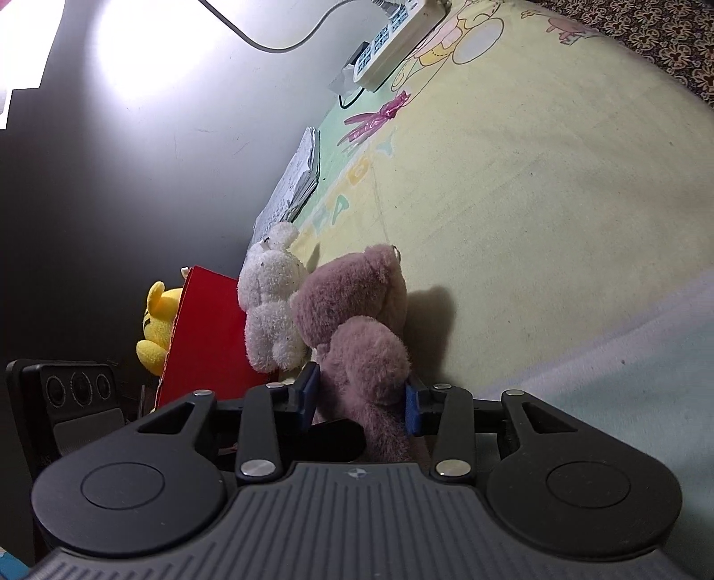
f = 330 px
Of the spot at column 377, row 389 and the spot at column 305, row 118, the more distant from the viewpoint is the spot at column 305, row 118.
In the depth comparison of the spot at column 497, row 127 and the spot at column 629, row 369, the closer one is the spot at column 629, row 369.
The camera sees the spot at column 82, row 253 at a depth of 86.2 centimetres.
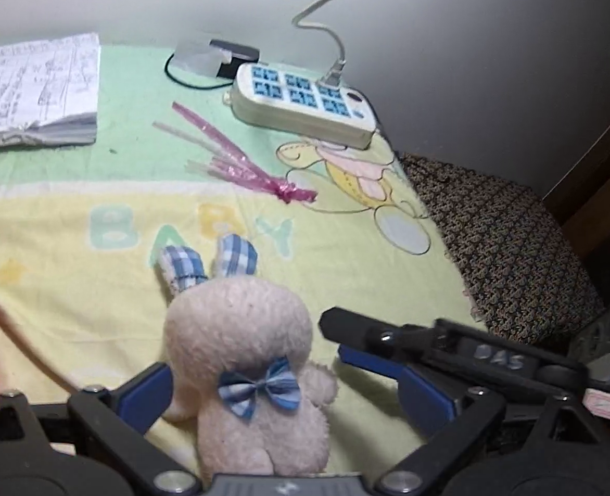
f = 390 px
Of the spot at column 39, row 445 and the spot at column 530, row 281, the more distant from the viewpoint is the spot at column 530, row 281.
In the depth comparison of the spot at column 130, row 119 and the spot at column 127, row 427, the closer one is the spot at column 127, row 427.
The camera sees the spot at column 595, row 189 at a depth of 106.0 centimetres.
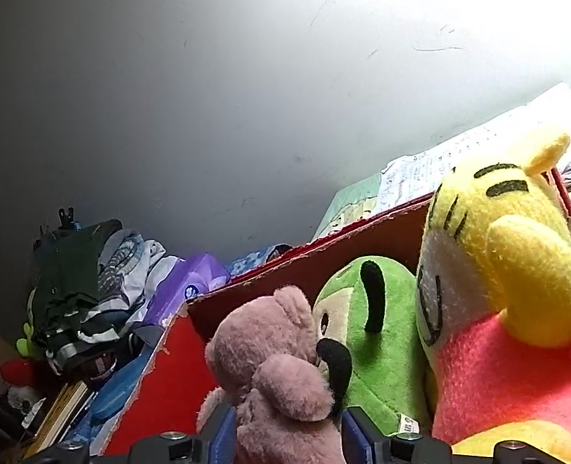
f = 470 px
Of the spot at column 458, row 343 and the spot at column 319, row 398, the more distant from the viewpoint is the spot at column 319, row 398.
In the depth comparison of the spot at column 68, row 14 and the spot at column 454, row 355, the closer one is the spot at column 454, row 355.
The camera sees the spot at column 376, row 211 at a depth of 57.5 centimetres.
